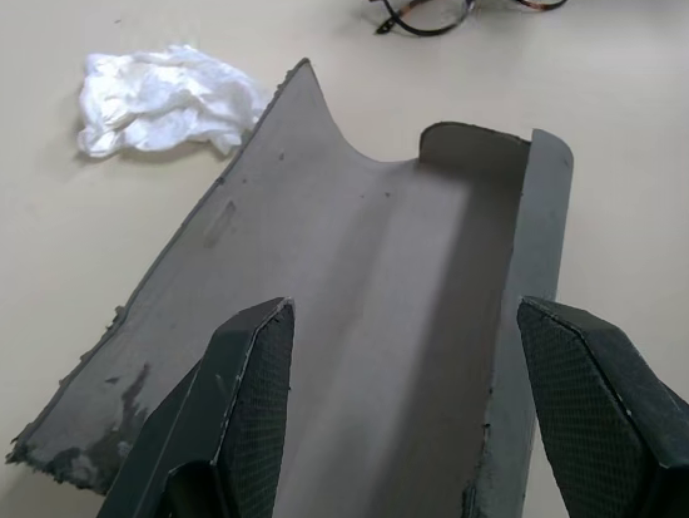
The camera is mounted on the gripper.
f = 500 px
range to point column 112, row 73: 24.6 cm.
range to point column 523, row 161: 17.5 cm.
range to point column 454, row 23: 26.8 cm.
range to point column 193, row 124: 22.4 cm.
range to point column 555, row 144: 16.6 cm.
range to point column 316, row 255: 17.9 cm.
